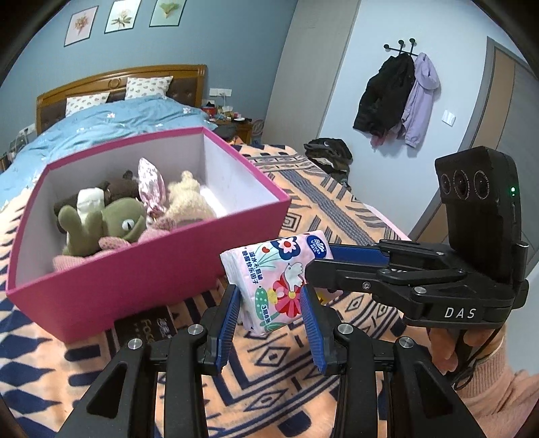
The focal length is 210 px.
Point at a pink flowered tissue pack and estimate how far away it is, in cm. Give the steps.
Location: (275, 280)
Endpoints: (272, 240), (293, 320)
Apparent span = sqrt((293 - 272)^2 + (320 - 240)^2) = 83 px
Real span: about 5.1 cm
Depth = focal length * real span / apparent span = 210 * 5.1 / 83 = 12.9 cm
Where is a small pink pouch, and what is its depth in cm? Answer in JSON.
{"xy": [152, 189], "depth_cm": 25.5}
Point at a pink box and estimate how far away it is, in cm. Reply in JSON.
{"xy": [135, 270], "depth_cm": 13.3}
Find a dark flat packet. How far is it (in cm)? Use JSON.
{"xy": [145, 329], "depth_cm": 15.6}
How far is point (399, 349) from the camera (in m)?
0.061
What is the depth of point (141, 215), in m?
0.217
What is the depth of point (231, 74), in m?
1.623
